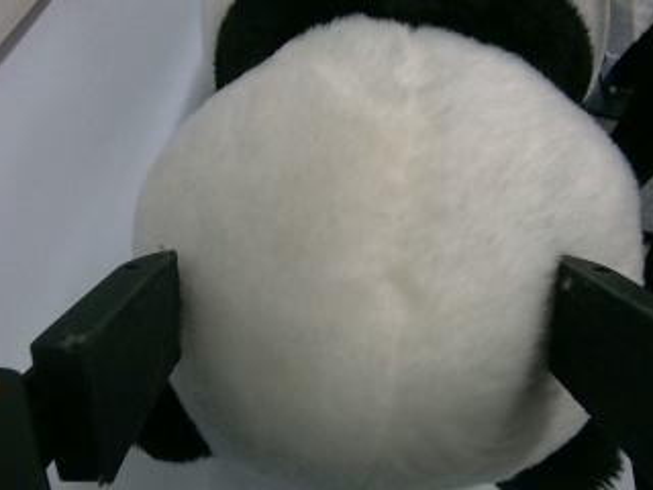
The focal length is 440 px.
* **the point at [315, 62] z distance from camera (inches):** 4.0
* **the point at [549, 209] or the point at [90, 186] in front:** point at [549, 209]
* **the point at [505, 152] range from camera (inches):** 3.7
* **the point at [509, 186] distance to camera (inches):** 3.6
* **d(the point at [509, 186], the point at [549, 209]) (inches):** 0.4
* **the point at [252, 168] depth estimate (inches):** 3.9
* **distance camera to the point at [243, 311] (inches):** 3.8
